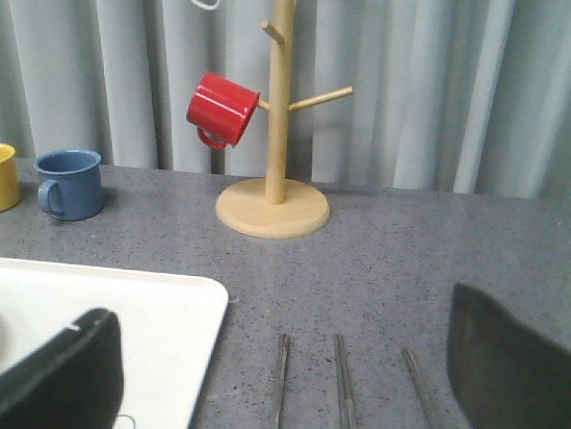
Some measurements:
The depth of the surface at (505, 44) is 660 millimetres.
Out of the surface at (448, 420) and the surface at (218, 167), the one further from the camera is the surface at (218, 167).
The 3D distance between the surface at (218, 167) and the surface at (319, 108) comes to 189 millimetres.
